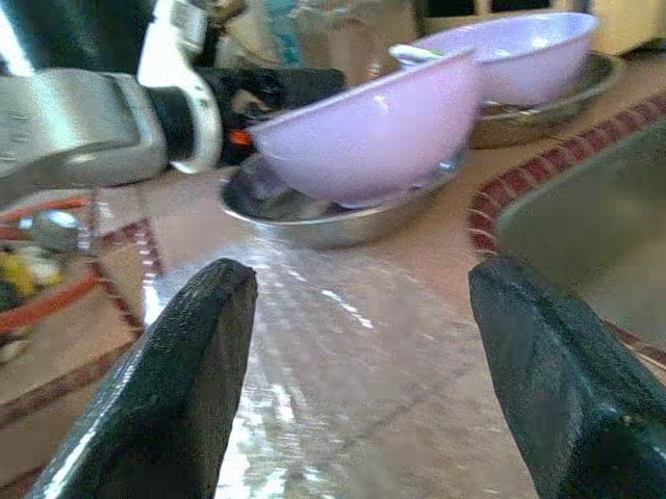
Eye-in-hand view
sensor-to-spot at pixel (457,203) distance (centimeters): 25.9
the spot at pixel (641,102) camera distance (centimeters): 32.0
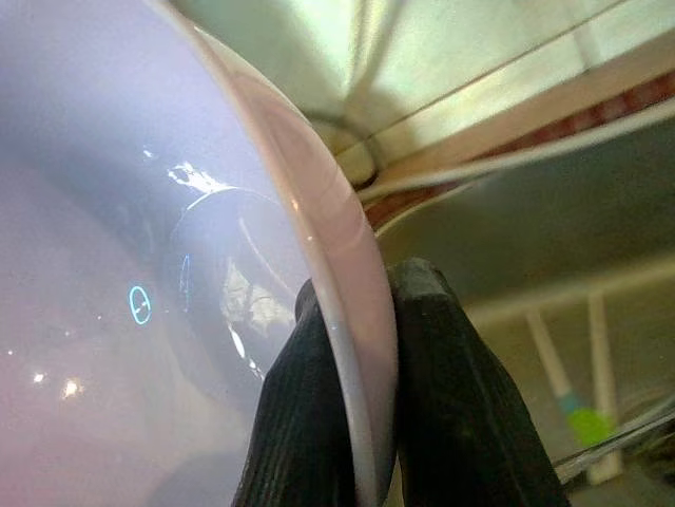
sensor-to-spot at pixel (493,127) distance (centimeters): 36.6
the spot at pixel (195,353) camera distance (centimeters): 13.5
